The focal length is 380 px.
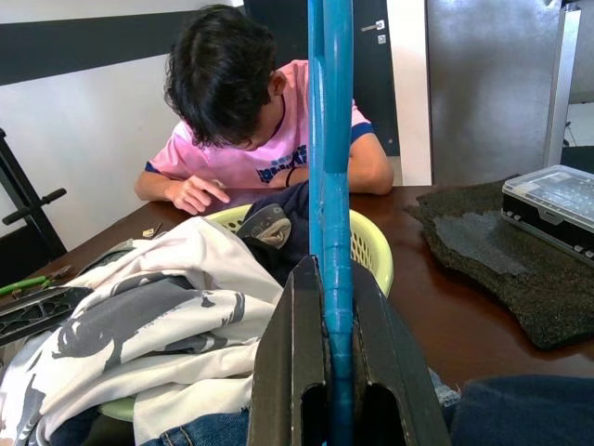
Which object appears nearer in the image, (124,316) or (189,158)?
(124,316)

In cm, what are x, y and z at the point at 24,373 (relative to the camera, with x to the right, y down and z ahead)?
(-15.7, 9.0, 21.4)

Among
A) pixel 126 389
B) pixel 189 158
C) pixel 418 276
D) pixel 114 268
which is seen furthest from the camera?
pixel 189 158

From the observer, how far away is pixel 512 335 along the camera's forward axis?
0.320m

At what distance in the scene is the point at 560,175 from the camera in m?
0.456

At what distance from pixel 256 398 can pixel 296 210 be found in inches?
15.65

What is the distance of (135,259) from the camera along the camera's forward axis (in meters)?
0.300

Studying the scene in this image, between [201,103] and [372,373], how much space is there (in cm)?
55.1

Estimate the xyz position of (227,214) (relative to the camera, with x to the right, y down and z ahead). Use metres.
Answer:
(-0.088, -0.004, 0.468)

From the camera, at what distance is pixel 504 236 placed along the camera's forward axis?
1.422 feet

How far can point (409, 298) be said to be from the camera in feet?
1.275

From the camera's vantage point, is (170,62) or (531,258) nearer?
(531,258)

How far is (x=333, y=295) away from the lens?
0.257 feet

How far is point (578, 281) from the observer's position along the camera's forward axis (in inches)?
13.50

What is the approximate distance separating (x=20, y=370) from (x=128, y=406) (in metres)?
0.082

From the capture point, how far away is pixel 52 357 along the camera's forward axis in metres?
0.210

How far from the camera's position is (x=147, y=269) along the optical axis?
28.2 cm

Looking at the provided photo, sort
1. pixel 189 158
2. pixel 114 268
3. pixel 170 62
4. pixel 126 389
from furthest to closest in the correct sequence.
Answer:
pixel 189 158
pixel 170 62
pixel 114 268
pixel 126 389

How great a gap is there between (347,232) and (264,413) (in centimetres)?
3.9

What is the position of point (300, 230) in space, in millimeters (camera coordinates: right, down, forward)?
(2, 15, 434)

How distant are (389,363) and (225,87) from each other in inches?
21.35

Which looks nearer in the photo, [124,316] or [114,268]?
[124,316]

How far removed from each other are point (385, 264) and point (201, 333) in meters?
0.178
